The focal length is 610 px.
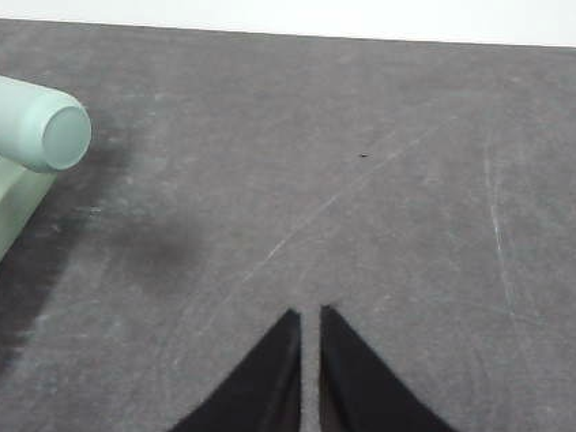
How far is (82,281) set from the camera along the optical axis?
0.33 metres

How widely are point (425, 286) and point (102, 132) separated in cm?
27.5

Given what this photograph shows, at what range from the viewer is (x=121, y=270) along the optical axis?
338 millimetres

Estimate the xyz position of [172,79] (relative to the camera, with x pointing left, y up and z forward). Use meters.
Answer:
(0.107, 0.126, 0.566)

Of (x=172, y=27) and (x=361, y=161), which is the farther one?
(x=172, y=27)

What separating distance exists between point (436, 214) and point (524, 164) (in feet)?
0.37

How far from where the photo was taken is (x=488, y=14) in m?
0.67

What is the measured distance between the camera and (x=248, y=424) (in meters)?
0.08

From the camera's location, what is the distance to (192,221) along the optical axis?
0.38 metres

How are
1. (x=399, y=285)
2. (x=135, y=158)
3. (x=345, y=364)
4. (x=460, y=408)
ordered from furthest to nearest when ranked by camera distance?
(x=135, y=158), (x=399, y=285), (x=460, y=408), (x=345, y=364)

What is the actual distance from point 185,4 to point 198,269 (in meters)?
0.43

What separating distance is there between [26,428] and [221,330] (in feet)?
0.30

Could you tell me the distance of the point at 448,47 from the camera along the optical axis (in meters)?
0.69

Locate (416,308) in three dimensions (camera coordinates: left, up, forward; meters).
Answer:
(-0.067, -0.048, 0.322)

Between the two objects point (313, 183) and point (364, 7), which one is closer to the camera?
point (313, 183)

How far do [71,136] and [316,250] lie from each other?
168 millimetres

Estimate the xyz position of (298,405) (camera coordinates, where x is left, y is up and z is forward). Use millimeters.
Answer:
(-2, -35, 115)

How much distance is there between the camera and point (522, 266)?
0.35m

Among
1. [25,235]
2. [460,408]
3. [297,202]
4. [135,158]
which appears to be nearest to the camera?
[460,408]

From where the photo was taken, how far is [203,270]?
1.119 feet

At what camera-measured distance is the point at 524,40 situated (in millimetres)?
686

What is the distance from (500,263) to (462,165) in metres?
0.12

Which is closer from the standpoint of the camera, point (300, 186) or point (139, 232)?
point (139, 232)
